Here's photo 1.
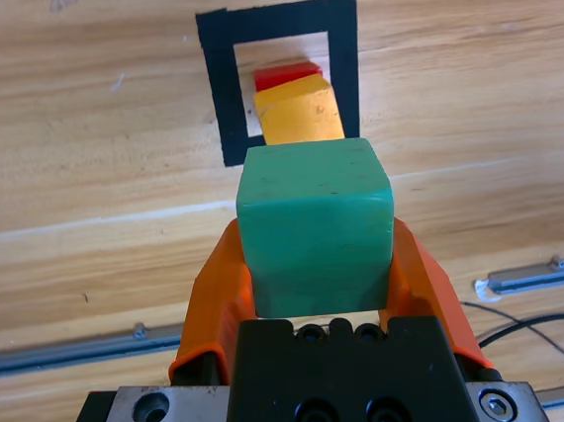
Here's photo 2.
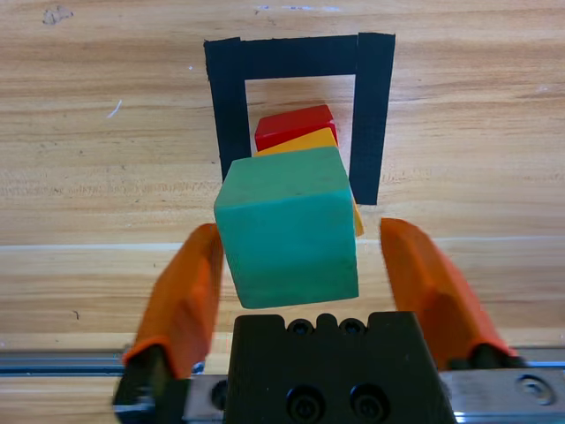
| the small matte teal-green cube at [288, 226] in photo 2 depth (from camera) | 10.9 cm |
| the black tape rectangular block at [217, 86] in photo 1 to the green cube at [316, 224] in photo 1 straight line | 18.7 cm |
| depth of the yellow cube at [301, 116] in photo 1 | 19.8 cm |
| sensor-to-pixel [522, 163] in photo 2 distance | 21.7 cm |
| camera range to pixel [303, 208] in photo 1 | 10.3 cm |
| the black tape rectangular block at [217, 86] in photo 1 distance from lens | 26.3 cm |
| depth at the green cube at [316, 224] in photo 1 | 10.6 cm |
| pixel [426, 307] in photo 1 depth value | 9.7 cm |
